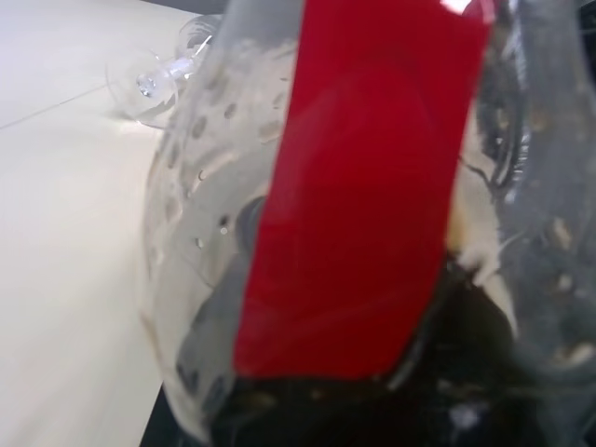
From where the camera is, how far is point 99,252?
233 millimetres

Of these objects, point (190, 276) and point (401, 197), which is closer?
point (401, 197)

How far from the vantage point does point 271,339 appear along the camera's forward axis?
112mm

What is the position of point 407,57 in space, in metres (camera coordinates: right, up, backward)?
(0.033, 0.051, -0.112)

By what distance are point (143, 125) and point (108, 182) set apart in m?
0.097

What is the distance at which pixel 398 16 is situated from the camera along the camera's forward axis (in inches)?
4.33

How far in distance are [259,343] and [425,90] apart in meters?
0.093

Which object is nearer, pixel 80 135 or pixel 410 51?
pixel 410 51

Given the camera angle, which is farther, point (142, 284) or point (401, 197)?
point (142, 284)

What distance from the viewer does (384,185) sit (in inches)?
4.49

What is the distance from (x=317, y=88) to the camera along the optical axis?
0.116 m

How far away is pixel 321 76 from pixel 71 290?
186 millimetres

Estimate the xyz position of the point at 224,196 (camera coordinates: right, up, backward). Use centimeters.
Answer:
(-4.8, 2.0, -24.2)

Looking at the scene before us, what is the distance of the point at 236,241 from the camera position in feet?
0.596

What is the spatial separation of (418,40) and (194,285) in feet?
0.575

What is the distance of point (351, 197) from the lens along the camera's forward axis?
11.4cm

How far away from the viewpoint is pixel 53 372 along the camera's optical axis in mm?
175
